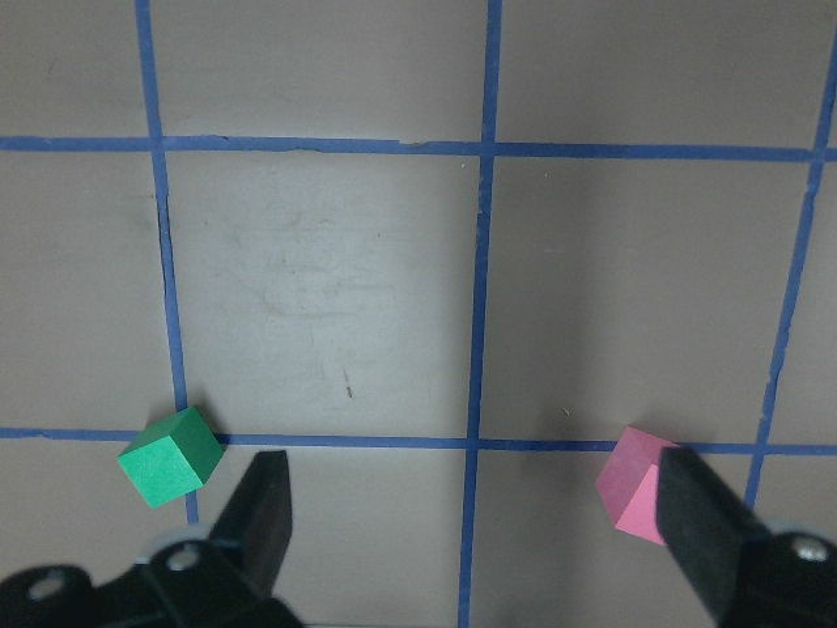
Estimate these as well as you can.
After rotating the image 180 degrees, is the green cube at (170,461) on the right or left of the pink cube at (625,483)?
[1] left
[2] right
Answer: [2]
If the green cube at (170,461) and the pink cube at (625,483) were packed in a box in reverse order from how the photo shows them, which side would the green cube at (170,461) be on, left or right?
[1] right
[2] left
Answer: [1]
